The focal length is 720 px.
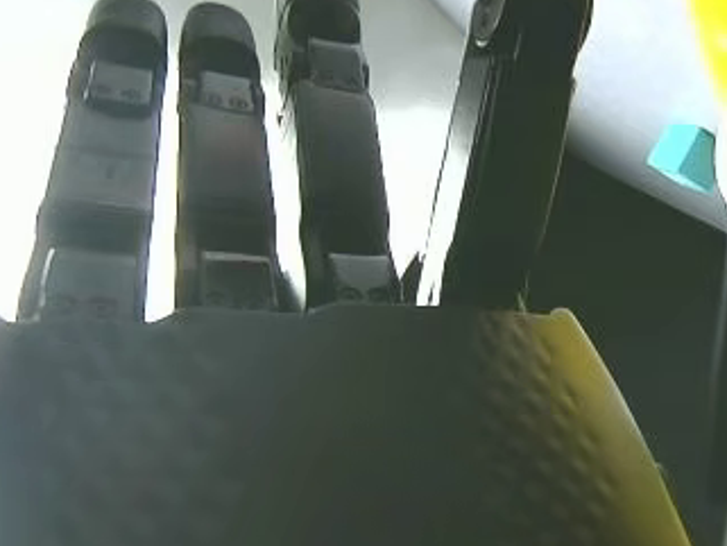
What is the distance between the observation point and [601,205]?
0.734 meters

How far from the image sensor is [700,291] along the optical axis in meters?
0.691

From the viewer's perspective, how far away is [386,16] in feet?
1.500

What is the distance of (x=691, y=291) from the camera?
691 millimetres
